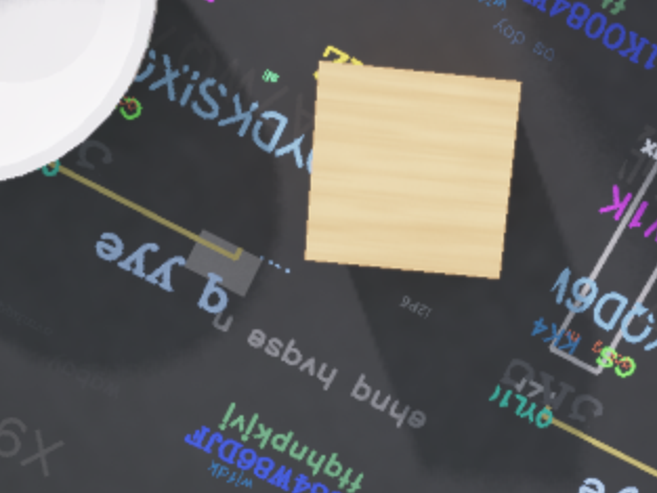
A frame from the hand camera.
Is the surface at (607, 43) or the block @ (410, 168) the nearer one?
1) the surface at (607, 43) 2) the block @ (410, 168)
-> 2) the block @ (410, 168)
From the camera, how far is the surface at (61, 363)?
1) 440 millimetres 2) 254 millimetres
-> 2) 254 millimetres
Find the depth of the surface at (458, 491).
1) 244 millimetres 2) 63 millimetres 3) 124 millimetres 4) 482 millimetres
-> 1) 244 millimetres
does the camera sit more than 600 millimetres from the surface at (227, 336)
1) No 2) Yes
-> 1) No
